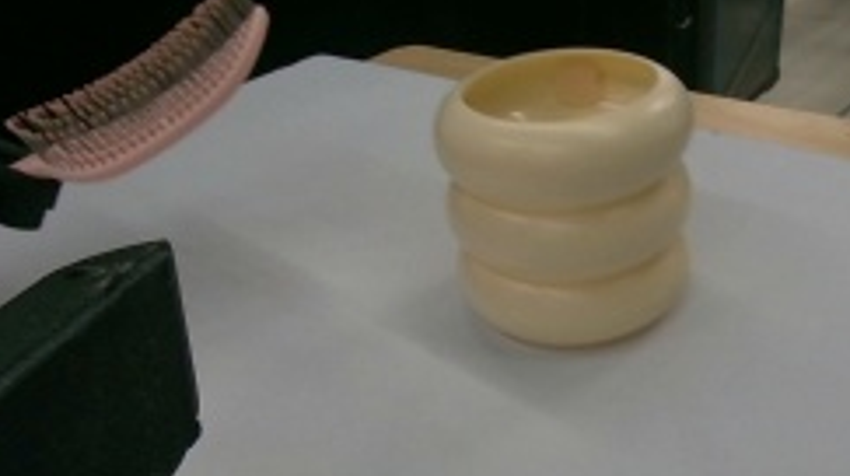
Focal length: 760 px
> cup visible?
Yes
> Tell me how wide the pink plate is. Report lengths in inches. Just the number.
Not in this picture
